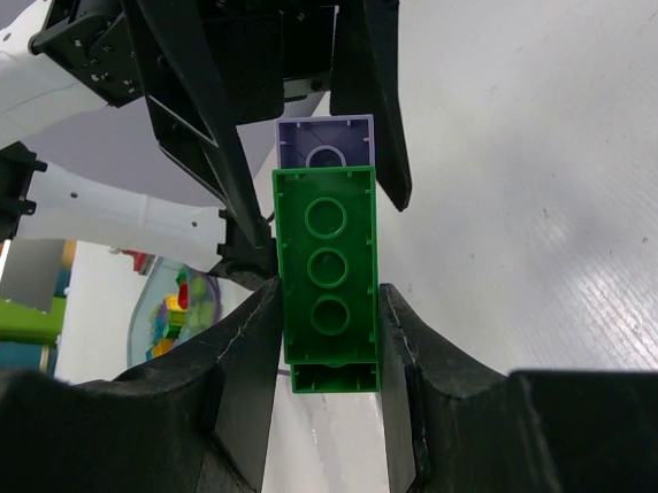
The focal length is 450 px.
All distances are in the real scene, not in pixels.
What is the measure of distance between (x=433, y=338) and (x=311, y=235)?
5.9 cm

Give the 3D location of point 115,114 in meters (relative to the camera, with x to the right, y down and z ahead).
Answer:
(-0.316, -0.196, 0.673)

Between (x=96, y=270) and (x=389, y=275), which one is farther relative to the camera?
(x=96, y=270)

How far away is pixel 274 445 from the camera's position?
63.9 cm

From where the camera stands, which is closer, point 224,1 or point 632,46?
point 224,1

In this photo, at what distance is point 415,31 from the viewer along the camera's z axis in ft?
1.761

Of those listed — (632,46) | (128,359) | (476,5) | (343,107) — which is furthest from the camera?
(128,359)

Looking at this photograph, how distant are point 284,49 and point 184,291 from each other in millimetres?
805

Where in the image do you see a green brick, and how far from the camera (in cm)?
(329, 293), 14.4 cm

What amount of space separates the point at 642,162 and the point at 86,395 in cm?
34.6

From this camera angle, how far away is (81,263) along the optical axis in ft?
7.466

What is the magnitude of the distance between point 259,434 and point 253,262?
0.444 m

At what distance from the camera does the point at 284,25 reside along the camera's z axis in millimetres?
185

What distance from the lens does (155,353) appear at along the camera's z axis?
985 mm

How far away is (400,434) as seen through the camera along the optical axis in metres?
0.081

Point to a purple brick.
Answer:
(324, 144)

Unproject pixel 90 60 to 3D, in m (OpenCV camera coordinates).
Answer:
(-0.138, -0.108, 0.262)

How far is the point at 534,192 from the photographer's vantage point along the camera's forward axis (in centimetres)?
35.8

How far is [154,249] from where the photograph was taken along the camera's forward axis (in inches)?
19.79
